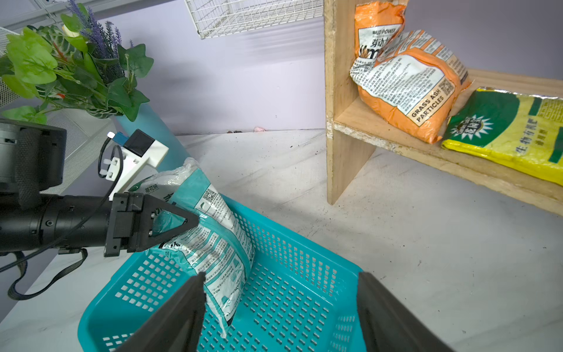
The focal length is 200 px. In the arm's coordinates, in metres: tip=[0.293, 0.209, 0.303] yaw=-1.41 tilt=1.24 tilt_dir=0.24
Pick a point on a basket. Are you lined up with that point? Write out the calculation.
Basket: pixel (296, 311)
Spot straight below the gripper: (321, 349)
Error right in the picture: about -0.035 m
Error up in the picture: about 0.046 m
Picture right, in the arm's axes = (cos(yaw), sin(yaw)) = (cos(-1.41), sin(-1.41)) = (0.160, -0.987)
Picture up, in the arm's axes = (-sin(yaw), cos(yaw)) = (0.987, 0.160)
Move = error right * picture right + error up * picture up = -0.035 * (0.160, -0.987) + 0.046 * (0.987, 0.160) = (0.040, 0.042) m
New position = tip + move = (0.293, 0.209) + (0.040, 0.042) = (0.333, 0.251) m
Distance to move = sqrt(0.040^2 + 0.042^2) = 0.058 m
Lined up (within 0.02 m)? 0.058 >= 0.02, so no
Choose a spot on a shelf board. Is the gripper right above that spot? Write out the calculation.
Shelf board: pixel (358, 122)
Spot straight below the gripper: (321, 349)
Error right in the picture: about 0.094 m
Error up in the picture: about 0.207 m
Picture right, in the arm's axes = (cos(yaw), sin(yaw)) = (cos(-1.41), sin(-1.41)) = (0.160, -0.987)
Picture up, in the arm's axes = (-sin(yaw), cos(yaw)) = (0.987, 0.160)
Move = error right * picture right + error up * picture up = 0.094 * (0.160, -0.987) + 0.207 * (0.987, 0.160) = (0.219, -0.060) m
New position = tip + move = (0.293, 0.209) + (0.219, -0.060) = (0.512, 0.149) m
Distance to move = sqrt(0.219^2 + (-0.060)^2) = 0.227 m
Lined up (within 0.02 m)? 0.227 >= 0.02, so no
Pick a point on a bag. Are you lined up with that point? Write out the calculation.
Bag: pixel (214, 248)
Spot straight below the gripper: (321, 349)
Error right in the picture: about -0.130 m
Error up in the picture: about 0.095 m
Picture right, in the arm's axes = (cos(yaw), sin(yaw)) = (cos(-1.41), sin(-1.41)) = (0.160, -0.987)
Picture up, in the arm's axes = (-sin(yaw), cos(yaw)) = (0.987, 0.160)
Move = error right * picture right + error up * picture up = -0.130 * (0.160, -0.987) + 0.095 * (0.987, 0.160) = (0.073, 0.144) m
New position = tip + move = (0.293, 0.209) + (0.073, 0.144) = (0.366, 0.353) m
Distance to move = sqrt(0.073^2 + 0.144^2) = 0.161 m
Lined up (within 0.02 m)? 0.161 >= 0.02, so no
